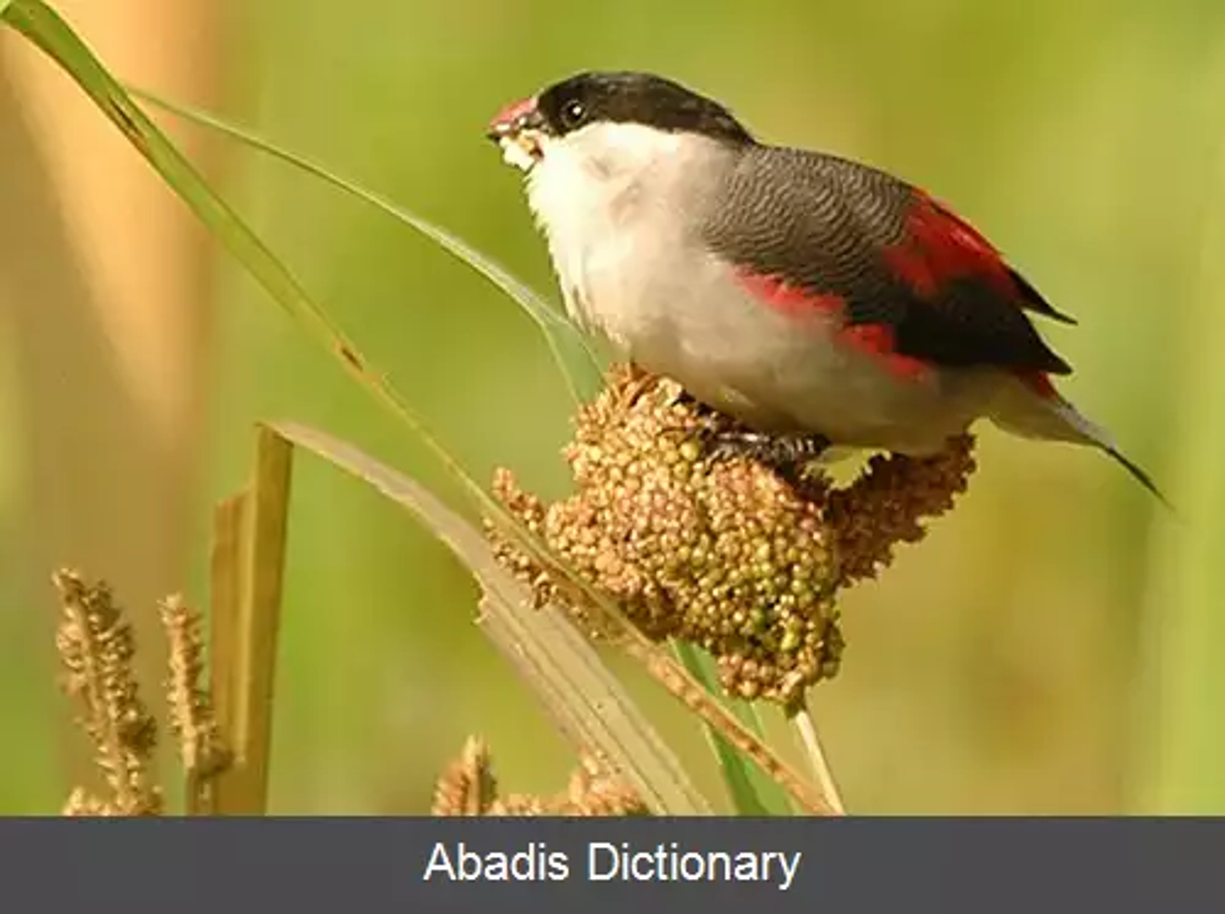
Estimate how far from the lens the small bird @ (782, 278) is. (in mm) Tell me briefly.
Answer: Looks like 511 mm.
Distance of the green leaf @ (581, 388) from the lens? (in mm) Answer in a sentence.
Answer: It's 507 mm away.
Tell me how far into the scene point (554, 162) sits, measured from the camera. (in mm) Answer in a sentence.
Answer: The depth is 522 mm.
